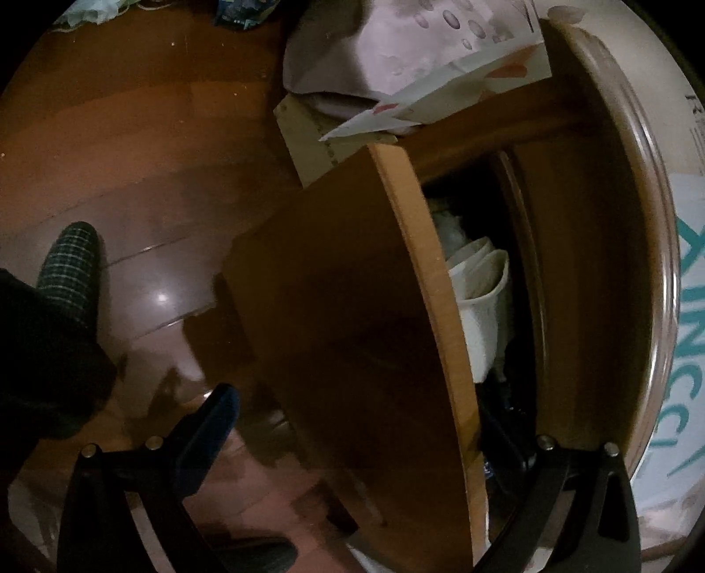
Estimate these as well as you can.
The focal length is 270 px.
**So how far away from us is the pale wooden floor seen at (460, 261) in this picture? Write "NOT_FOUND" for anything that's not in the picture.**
NOT_FOUND

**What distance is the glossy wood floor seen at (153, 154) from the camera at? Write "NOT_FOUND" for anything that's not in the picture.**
32.3 centimetres.

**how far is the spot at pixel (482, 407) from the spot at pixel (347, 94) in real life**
43.9 centimetres.

